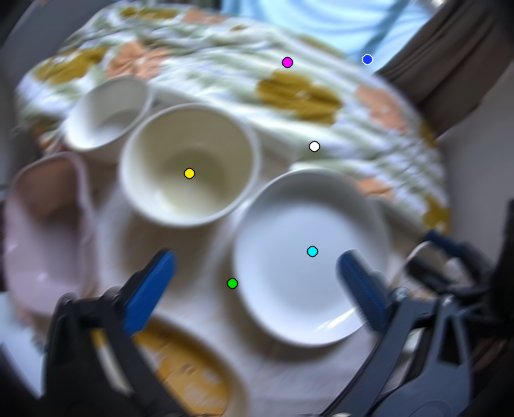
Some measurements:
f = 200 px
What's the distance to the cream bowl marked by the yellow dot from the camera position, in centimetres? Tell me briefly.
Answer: Somewhere near 20 cm.
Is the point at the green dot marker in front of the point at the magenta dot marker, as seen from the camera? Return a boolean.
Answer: true
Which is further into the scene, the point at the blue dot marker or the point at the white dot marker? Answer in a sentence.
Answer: The point at the blue dot marker, it's more distant.
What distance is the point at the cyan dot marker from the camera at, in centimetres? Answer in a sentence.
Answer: I'd say 20 cm.
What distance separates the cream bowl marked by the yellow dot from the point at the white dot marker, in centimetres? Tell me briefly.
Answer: Best guess: 35 cm.
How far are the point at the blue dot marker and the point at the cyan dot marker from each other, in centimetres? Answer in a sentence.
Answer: They're about 133 cm apart.
